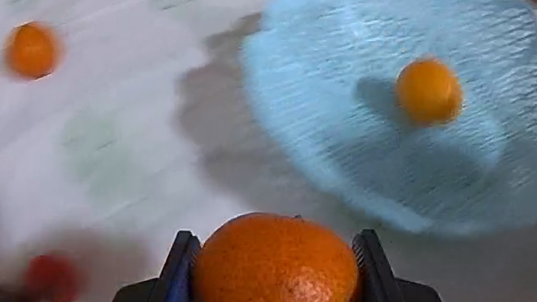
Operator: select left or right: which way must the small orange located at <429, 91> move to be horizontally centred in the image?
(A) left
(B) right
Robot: (A) left
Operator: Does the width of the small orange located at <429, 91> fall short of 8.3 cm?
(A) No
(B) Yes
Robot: (B) Yes
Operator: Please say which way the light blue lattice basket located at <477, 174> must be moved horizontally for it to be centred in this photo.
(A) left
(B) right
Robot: (A) left
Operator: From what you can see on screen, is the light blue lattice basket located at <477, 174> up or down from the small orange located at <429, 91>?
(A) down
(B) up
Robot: (A) down
